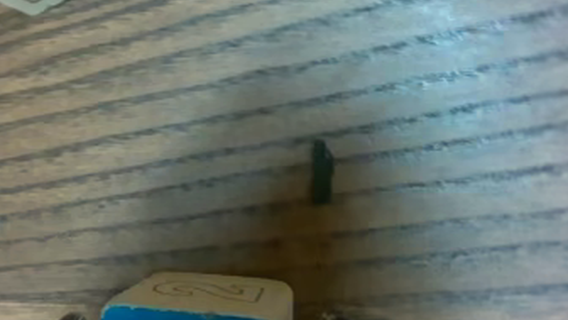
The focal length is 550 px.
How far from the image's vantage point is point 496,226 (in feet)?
0.38

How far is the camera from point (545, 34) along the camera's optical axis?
0.11 meters

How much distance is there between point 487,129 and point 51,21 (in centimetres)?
9.9

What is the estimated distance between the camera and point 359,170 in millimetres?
116

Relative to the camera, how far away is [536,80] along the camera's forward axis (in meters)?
0.11

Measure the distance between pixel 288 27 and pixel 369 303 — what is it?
6.0 centimetres

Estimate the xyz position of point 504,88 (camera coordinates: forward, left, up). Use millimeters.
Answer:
(115, -43, 14)

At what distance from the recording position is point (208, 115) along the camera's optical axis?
0.12m

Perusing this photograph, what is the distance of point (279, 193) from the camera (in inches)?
4.63

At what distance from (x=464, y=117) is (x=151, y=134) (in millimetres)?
65

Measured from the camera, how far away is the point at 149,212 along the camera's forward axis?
4.71 inches

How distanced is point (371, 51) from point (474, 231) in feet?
0.14

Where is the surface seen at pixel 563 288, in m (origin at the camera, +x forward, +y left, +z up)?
(0.113, -0.052, -0.024)

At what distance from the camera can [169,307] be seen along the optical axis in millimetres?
90

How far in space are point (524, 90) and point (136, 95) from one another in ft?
0.26

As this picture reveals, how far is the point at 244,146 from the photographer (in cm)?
11.8

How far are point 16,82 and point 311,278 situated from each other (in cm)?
8.2

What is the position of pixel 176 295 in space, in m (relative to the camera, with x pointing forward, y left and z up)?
(0.098, 0.020, -0.025)
